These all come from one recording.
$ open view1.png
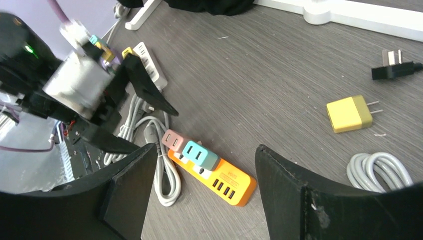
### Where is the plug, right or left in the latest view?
Right

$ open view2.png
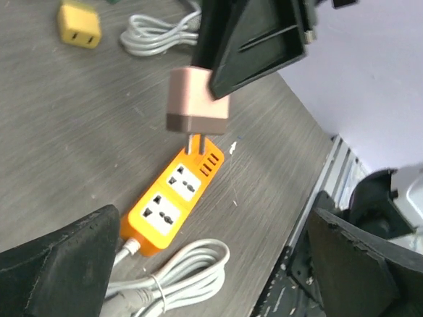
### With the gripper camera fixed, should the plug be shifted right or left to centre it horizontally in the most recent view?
Right

